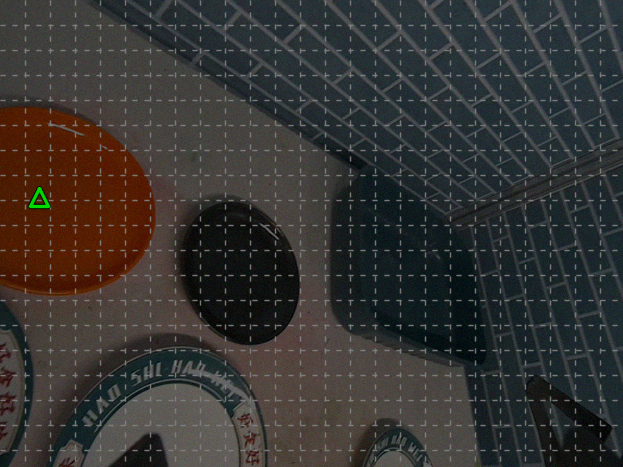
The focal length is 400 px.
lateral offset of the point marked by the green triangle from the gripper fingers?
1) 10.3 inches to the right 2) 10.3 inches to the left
2

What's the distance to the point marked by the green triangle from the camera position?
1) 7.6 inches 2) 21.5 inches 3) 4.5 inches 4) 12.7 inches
4

